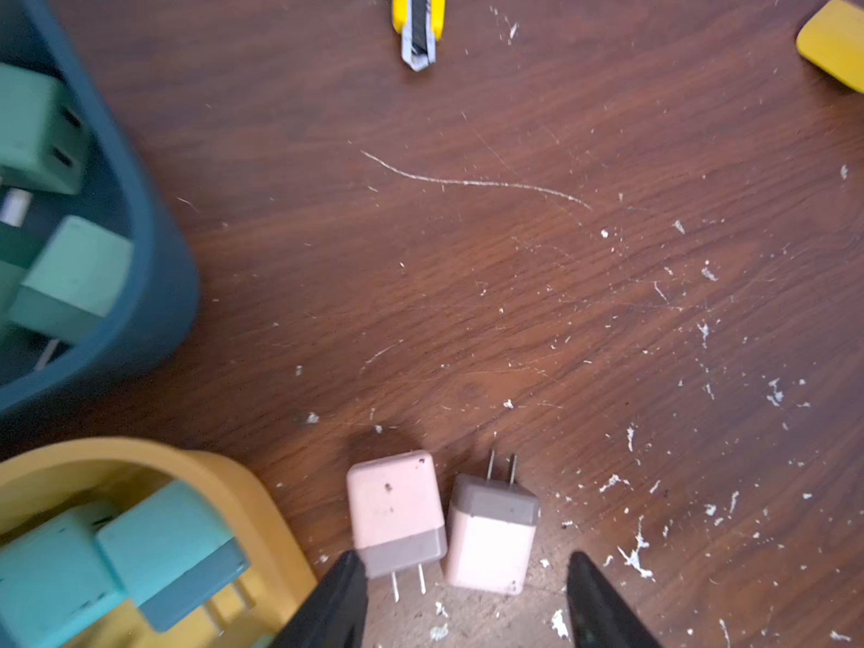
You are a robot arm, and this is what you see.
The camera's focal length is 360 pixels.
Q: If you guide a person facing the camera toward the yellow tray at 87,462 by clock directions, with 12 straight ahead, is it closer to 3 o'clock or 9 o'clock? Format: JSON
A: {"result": "3 o'clock"}
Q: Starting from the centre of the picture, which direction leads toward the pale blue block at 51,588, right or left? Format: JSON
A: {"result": "left"}
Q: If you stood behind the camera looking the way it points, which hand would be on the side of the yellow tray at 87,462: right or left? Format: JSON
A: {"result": "left"}
